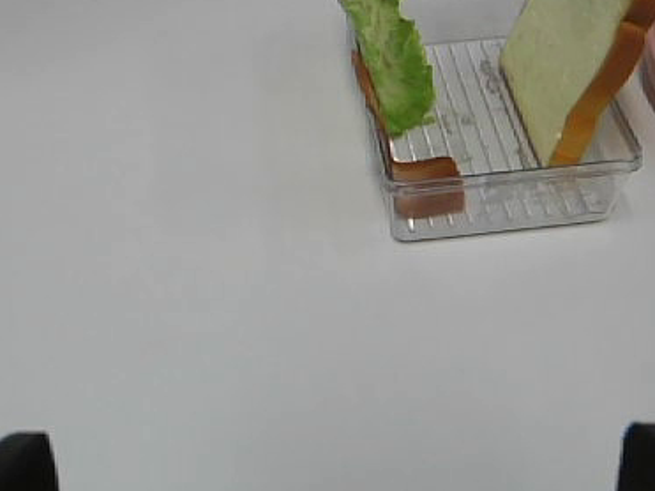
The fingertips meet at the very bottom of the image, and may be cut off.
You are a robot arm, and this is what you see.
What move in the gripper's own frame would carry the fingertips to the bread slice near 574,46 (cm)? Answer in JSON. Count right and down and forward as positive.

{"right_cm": 13.5, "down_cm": -1.3, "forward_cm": 37.8}

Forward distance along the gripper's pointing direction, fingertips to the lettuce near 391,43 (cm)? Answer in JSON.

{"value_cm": 43.3}

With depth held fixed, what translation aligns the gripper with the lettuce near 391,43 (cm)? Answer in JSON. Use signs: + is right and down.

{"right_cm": 4.0, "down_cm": -0.8}

